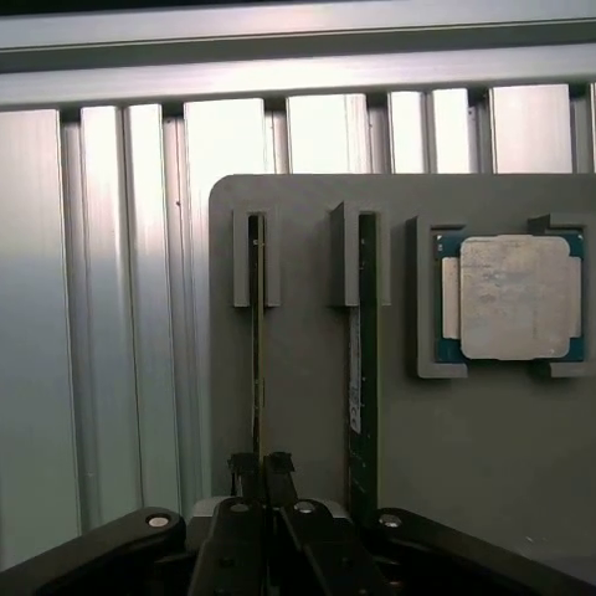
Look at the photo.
what is distance of the grey holder to the camera
Report lengths in m.
Around 0.180m.
For a 0.06m opening, is the square silver CPU narrow enough? True or false?
True.
What is the distance between the camera and the square silver CPU? Report lengths in m.
The depth is 0.166m.
